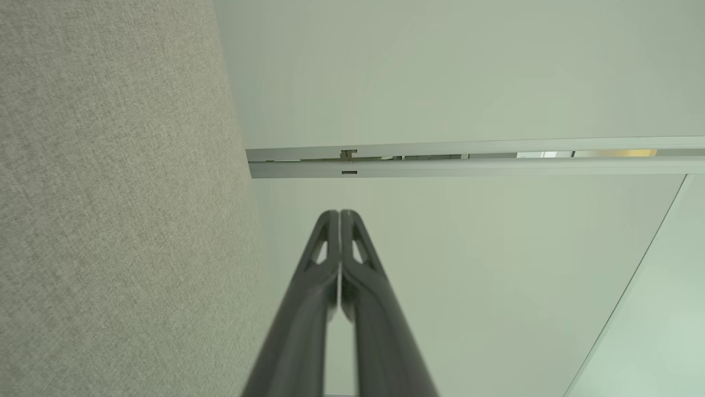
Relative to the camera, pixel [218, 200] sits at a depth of 32.6 centimetres.
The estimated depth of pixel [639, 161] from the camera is 72.9 centimetres.
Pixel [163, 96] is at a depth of 24.0 centimetres.
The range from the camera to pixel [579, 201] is 79.3 centimetres.
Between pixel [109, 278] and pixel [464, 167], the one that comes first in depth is pixel [109, 278].
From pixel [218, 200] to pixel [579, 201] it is 80.7 centimetres.
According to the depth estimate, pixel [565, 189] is 77.5 centimetres from the camera.
